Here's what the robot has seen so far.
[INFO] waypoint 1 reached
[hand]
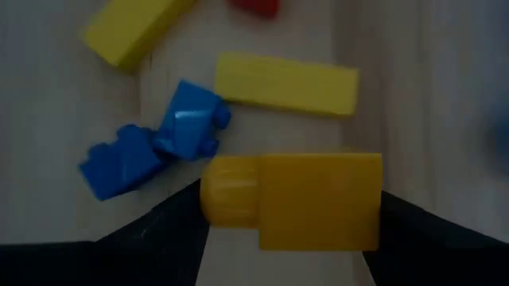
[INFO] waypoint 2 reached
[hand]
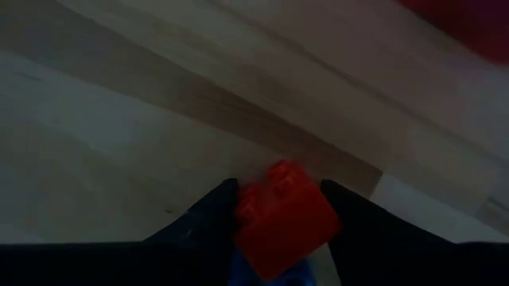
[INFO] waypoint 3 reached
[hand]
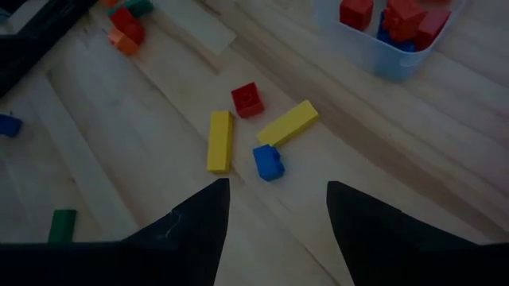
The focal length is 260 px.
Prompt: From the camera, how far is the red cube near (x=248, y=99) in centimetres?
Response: 31.2 centimetres.

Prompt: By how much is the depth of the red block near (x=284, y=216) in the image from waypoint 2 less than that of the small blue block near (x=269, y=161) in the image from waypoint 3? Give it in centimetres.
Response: 19.2 centimetres.

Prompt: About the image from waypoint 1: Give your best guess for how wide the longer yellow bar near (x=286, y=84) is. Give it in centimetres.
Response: 2.6 centimetres.

